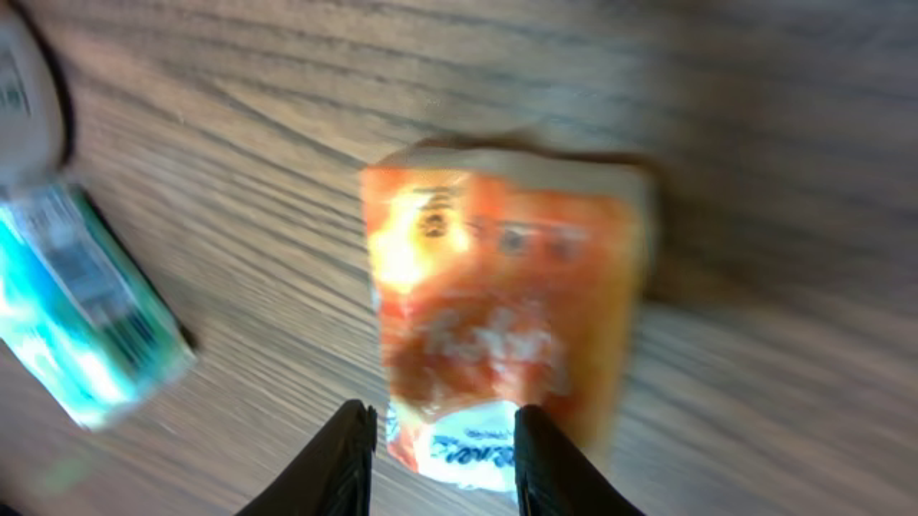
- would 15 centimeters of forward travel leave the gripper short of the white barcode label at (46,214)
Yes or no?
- No.
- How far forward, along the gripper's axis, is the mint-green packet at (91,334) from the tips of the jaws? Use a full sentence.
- Ignoring sideways offset, the mint-green packet at (91,334) is ahead of the fingertips along the tool axis by 0.052 meters.
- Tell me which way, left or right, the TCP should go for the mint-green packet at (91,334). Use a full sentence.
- Compared with the jaws, the mint-green packet at (91,334) is off to the left.
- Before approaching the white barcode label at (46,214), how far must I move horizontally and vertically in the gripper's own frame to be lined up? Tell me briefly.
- It's 0.132 meters to the left and 0.022 meters up.
